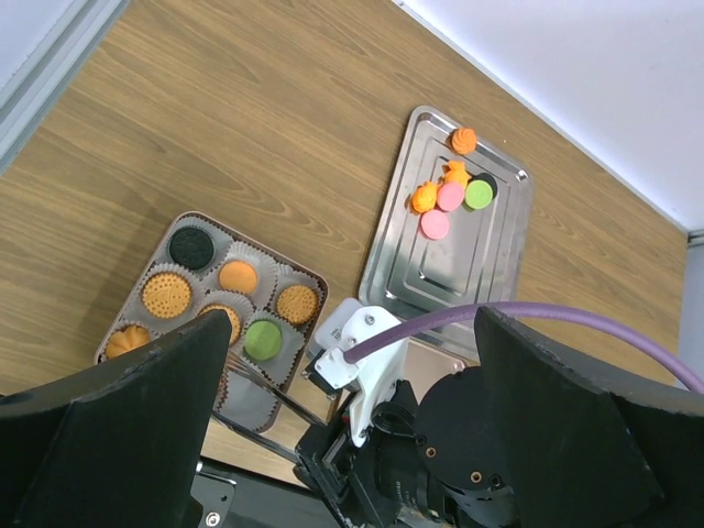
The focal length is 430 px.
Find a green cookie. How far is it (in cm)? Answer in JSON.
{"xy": [262, 338], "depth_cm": 49.0}
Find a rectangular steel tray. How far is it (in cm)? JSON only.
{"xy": [416, 275], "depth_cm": 61.3}
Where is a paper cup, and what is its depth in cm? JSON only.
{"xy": [243, 252], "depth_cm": 49.4}
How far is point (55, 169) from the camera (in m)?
0.44
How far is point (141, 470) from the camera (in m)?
0.09
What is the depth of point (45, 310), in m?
0.42
